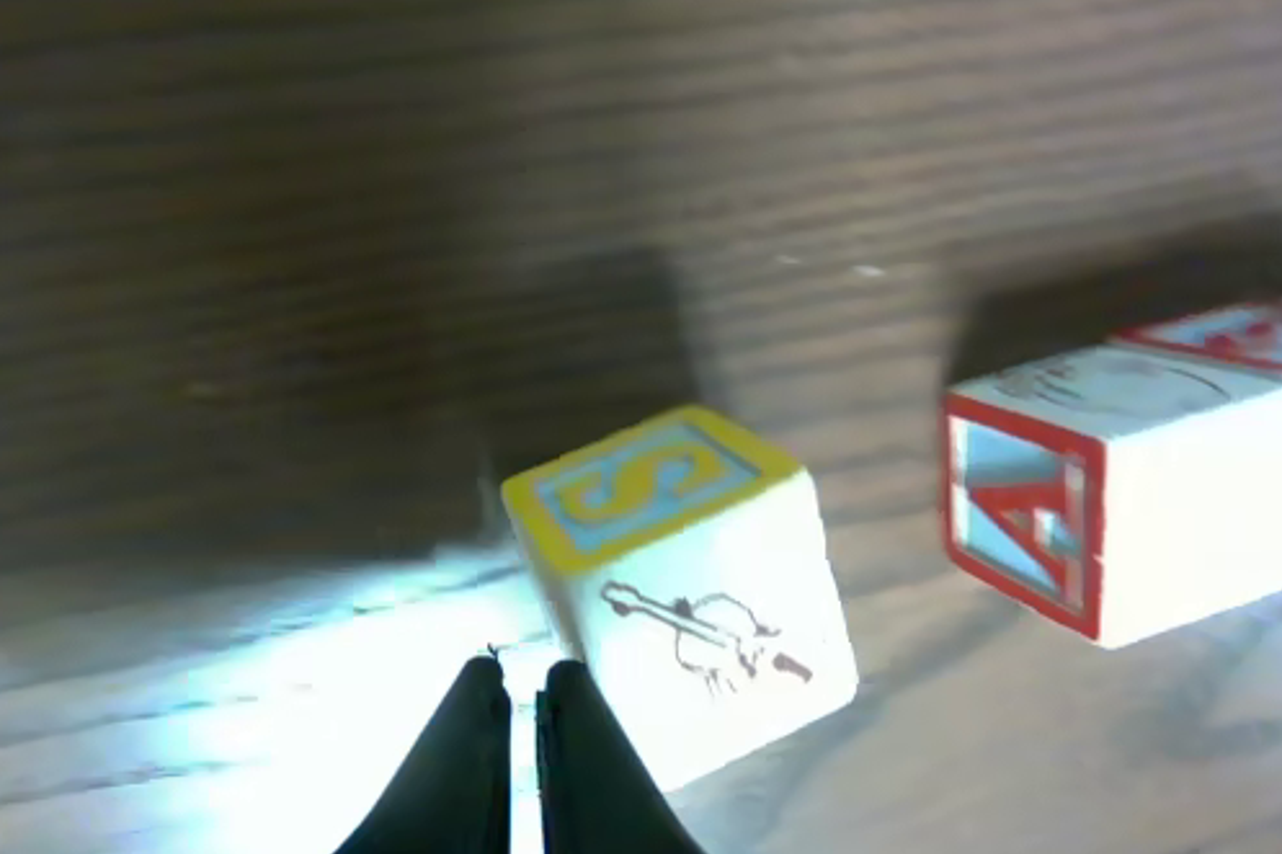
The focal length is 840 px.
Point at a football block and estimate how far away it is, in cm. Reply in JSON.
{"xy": [1146, 452], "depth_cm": 10.4}
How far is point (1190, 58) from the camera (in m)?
0.126
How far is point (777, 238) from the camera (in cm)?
11.6
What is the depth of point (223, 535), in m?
0.106
